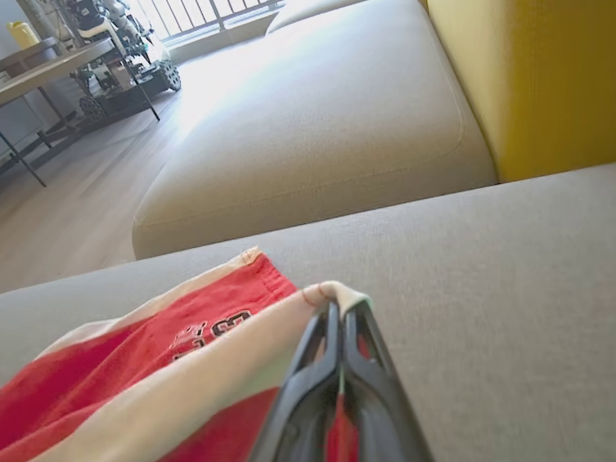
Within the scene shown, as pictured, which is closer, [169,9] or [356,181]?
[356,181]

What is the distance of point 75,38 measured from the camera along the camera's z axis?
2723 millimetres

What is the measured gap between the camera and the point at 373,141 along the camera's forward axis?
0.57m

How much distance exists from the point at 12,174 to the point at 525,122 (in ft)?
10.10

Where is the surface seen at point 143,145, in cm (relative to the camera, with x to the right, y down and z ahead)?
(-86.5, -44.7, 225.4)

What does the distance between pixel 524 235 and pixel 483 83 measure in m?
0.37

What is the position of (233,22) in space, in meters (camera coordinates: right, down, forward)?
(-0.635, -1.791, 3.727)

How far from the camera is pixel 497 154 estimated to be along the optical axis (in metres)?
0.54

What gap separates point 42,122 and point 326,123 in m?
2.82

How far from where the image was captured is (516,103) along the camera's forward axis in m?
0.48

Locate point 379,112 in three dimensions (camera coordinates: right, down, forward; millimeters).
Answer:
(107, -177, 622)

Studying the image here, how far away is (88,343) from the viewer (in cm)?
30.1

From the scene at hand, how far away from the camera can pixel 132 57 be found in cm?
296.3

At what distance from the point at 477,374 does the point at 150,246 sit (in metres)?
0.56

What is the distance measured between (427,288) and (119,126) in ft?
9.41

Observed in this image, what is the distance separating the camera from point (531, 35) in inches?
16.83

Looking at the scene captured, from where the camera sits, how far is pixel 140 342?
0.29 metres

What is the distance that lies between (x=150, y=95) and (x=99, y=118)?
0.37m

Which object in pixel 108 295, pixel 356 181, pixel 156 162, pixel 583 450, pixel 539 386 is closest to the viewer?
pixel 583 450

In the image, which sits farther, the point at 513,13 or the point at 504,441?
the point at 513,13

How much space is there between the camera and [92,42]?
267.1 centimetres

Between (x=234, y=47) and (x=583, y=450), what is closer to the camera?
(x=583, y=450)

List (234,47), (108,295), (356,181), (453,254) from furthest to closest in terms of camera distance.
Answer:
(234,47) > (356,181) > (108,295) > (453,254)
